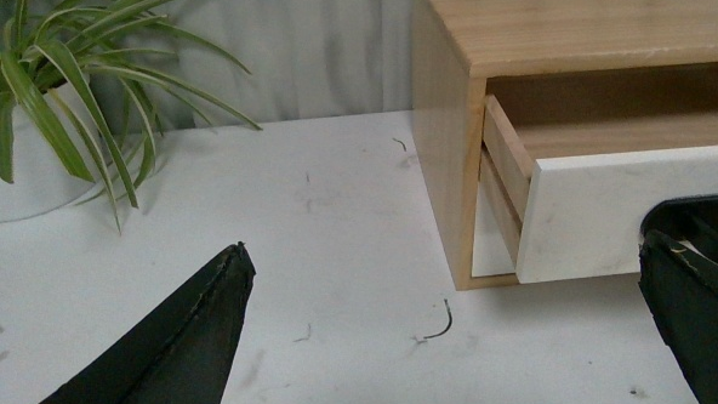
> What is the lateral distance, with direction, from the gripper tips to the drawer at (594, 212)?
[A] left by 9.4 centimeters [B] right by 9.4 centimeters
B
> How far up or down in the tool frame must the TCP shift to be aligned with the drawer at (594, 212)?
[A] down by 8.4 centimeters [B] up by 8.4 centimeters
A
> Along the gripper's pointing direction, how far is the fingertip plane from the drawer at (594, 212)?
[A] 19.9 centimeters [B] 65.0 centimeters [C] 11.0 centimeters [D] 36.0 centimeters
C
